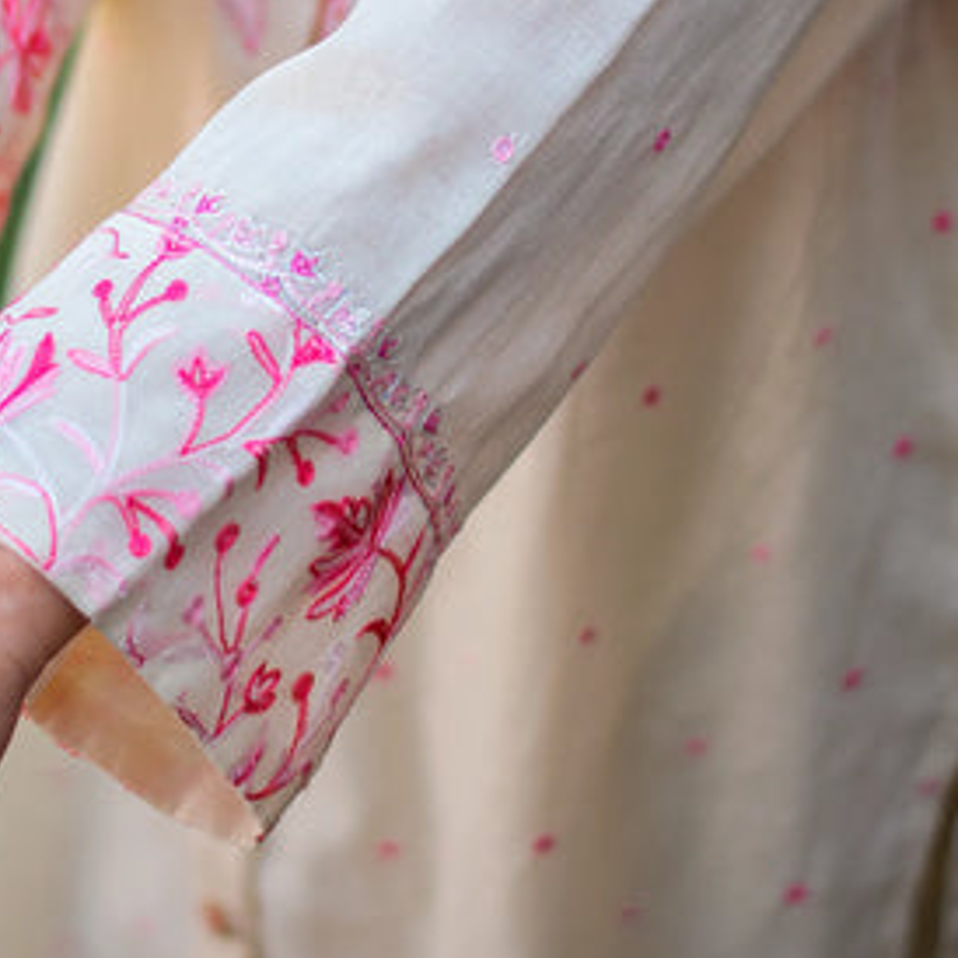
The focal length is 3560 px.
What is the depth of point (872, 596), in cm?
118.9
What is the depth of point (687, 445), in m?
1.185
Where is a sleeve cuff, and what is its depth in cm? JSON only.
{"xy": [197, 477], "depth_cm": 94.6}
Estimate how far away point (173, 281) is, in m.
0.964
